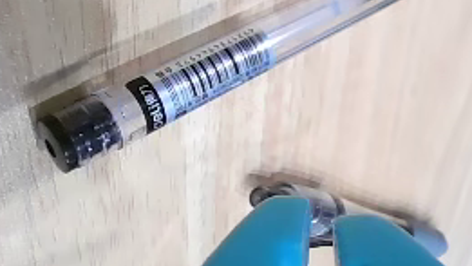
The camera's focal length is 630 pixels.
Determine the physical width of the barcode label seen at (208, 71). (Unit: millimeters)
12 millimeters
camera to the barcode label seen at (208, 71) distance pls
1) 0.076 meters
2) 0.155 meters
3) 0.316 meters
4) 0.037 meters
2
